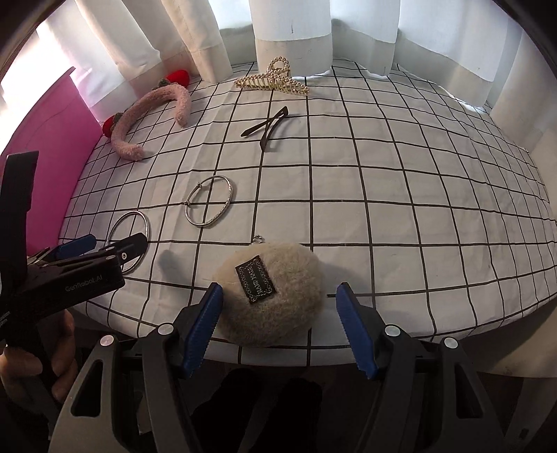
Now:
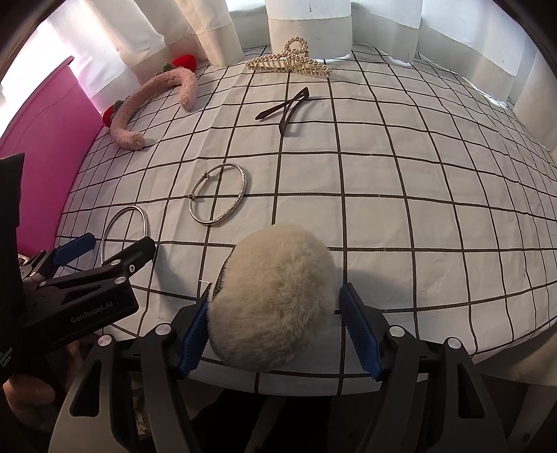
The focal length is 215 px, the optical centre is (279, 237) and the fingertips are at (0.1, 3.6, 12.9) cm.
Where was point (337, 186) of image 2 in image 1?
[307, 194]
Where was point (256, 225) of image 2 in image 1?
[240, 227]
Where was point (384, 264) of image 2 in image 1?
[344, 257]
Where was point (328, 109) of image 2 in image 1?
[304, 126]
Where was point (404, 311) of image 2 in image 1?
[363, 295]
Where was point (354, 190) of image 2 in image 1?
[321, 197]
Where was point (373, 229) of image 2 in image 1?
[336, 228]
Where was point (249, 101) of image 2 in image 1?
[236, 119]
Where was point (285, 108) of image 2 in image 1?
[266, 126]
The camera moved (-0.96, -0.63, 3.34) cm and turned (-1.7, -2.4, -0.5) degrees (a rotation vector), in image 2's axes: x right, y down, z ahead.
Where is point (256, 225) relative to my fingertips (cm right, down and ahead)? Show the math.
Match in image 1: (240, 227)
Lens distortion: small
With the camera's turn undone = (240, 227) rotated by (1.7, 2.4, 0.5) degrees = (249, 220)
Shift in x = 249 - 256 = -7 px, too small to triangulate
Estimated depth ~ 14.6 cm
Right of the camera = (x - centre x) * depth / focal length = (256 - 279) * 14.6 / 215 = -1.6 cm
Down from the camera = (y - centre y) * depth / focal length = (225 - 237) * 14.6 / 215 = -0.8 cm
From the fingertips = (right, down, depth) - fingertips = (-1.6, -0.8, 14.6) - (0.1, 3.6, 12.9) = (-1.7, -4.4, 1.7) cm
If I closed now, would that point be between the fingertips? no
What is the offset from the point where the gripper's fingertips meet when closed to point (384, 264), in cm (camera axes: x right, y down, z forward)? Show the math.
Match in image 1: (344, 257)
Lens distortion: too large to triangulate
Estimated depth ~ 12.4 cm
Right of the camera ~ 6.6 cm
Down from the camera ~ 1.7 cm
From the fingertips = (right, down, depth) - fingertips = (6.6, 1.7, 12.4) - (0.1, 3.6, 12.9) = (6.5, -1.9, -0.5) cm
If I closed now, would that point be between the fingertips? no
